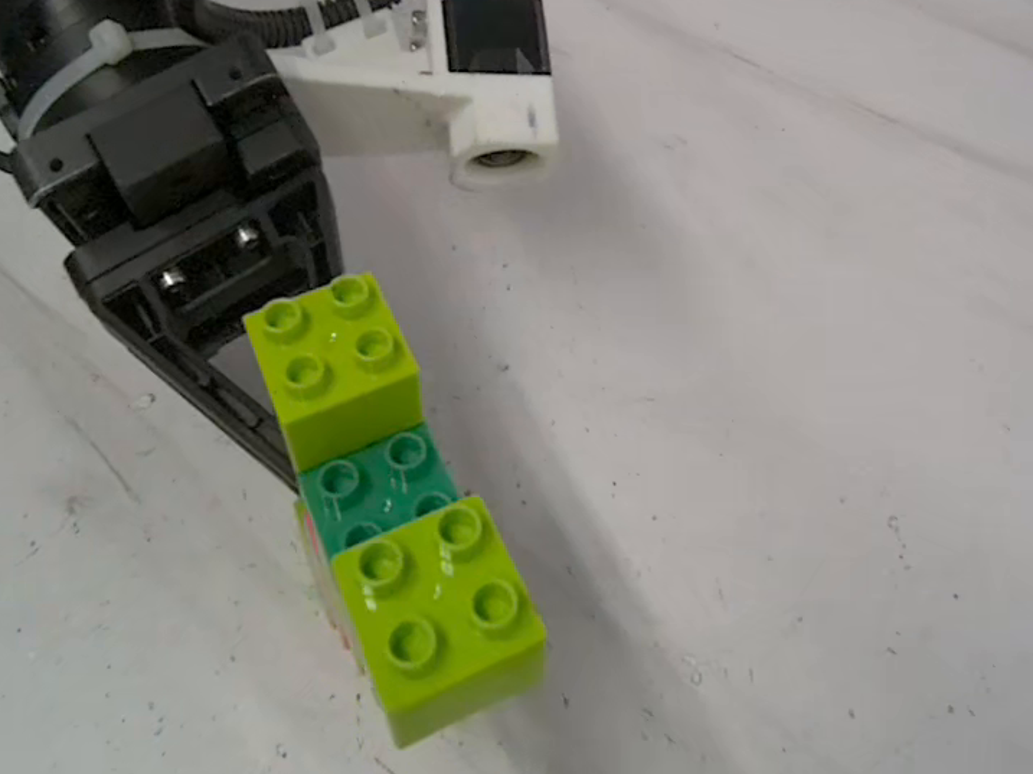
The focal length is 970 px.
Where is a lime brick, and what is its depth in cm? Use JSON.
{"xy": [448, 626], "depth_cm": 17.6}
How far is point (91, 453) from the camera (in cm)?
31.5
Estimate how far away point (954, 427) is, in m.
0.343
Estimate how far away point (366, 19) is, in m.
0.287
